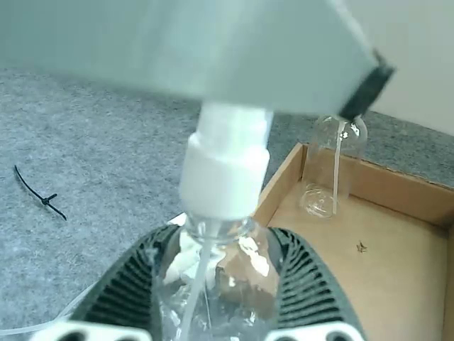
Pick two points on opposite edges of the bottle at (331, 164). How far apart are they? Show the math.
Actual span ≈ 3.9 cm
Opposite edges: (306, 157), (354, 171)
Apparent span = √((354 - 306)² + (171 - 157)²) = 50 px
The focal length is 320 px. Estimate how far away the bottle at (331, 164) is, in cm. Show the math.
Depth = focal length · actual span / apparent span = 320 · 3.9 / 50 = 25.0 cm
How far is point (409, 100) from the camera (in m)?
0.400
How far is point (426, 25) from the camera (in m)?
0.348
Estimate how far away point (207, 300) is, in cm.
9.4
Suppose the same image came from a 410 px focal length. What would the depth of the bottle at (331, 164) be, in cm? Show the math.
Depth = focal length · actual span / apparent span = 410 · 3.9 / 50 = 32.0 cm
